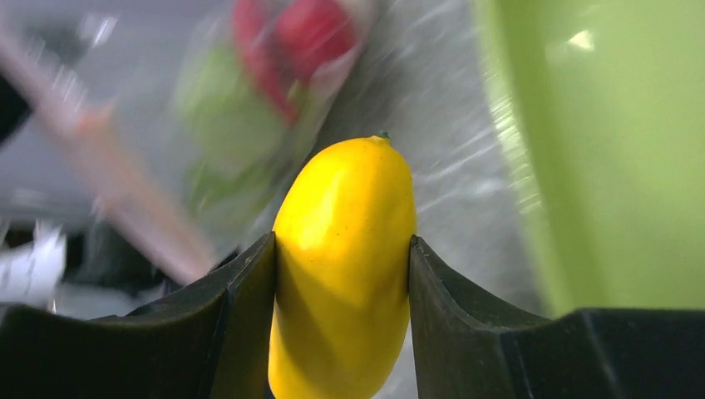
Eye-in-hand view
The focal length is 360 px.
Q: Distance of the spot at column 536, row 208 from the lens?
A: 0.183 metres
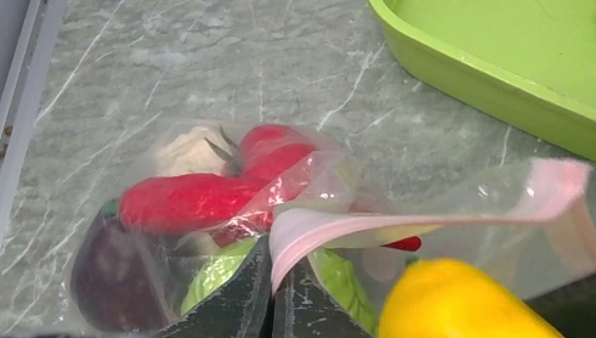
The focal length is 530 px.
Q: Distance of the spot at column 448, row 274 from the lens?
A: 0.176 metres
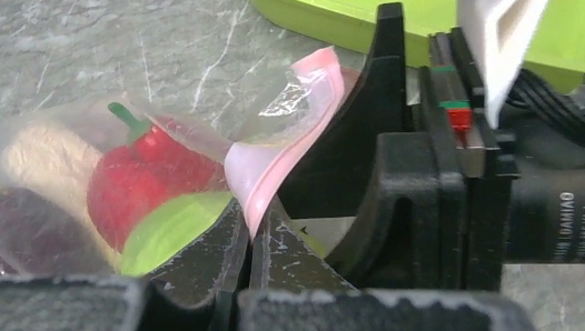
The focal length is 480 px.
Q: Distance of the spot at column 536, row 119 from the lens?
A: 0.148 metres
